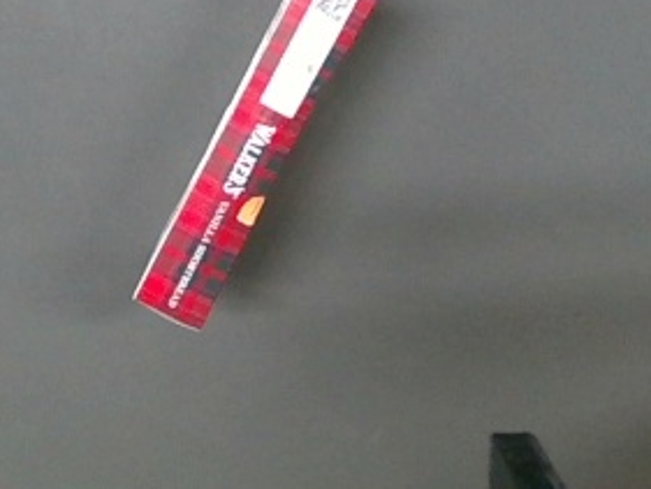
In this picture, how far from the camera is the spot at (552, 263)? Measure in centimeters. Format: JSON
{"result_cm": 58.4}

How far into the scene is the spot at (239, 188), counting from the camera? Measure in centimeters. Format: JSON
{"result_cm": 48.5}

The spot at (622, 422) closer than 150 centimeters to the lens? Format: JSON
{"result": true}

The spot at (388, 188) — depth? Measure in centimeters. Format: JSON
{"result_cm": 56.6}

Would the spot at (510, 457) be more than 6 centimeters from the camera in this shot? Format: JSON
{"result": true}

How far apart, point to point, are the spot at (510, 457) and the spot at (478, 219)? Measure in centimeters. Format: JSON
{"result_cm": 44.7}

